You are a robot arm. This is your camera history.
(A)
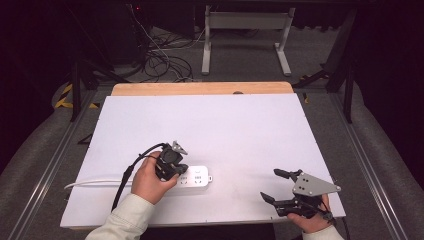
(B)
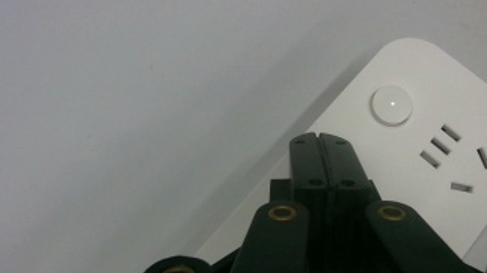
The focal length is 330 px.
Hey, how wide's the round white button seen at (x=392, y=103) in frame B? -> Around 0.016 m across.
